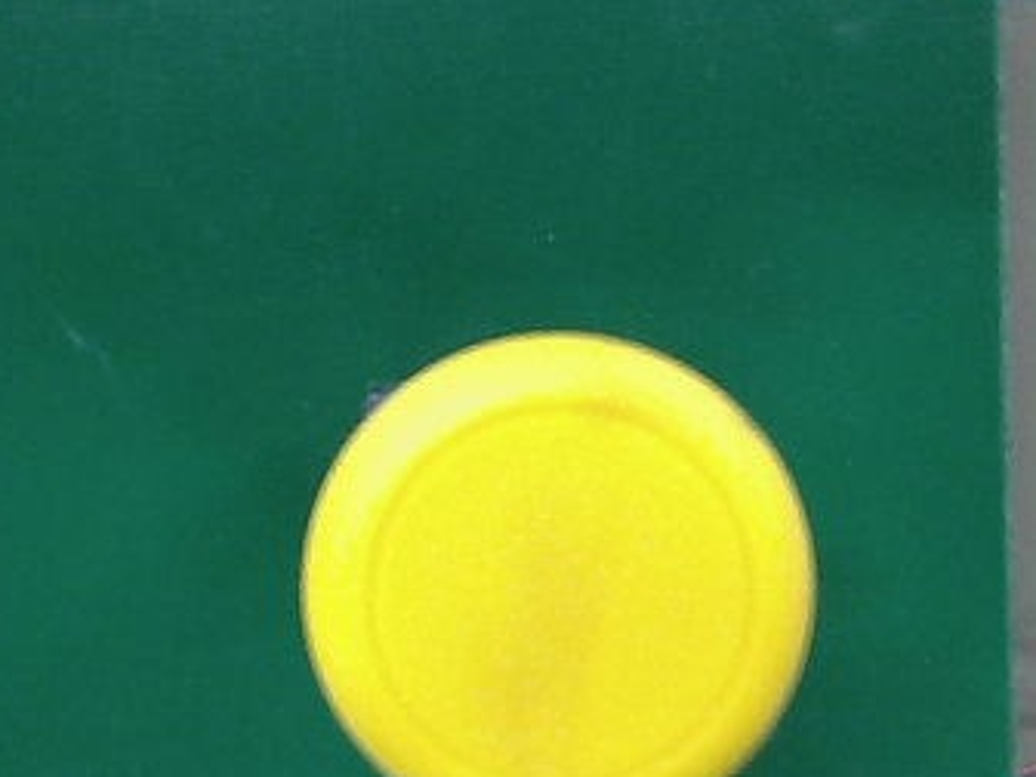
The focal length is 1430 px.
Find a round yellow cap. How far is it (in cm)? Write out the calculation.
Location: (556, 587)
Edge pixels: (300, 588), (815, 588)
Span in pixels = 815 − 300 = 515 px
Physical span ≈ 5.3 cm
Distance = focal length × physical span / span in pixels = 1430 × 5.3 / 515 = 14.7 cm
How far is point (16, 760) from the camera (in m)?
0.18
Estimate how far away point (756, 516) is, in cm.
14.3
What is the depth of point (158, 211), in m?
0.17
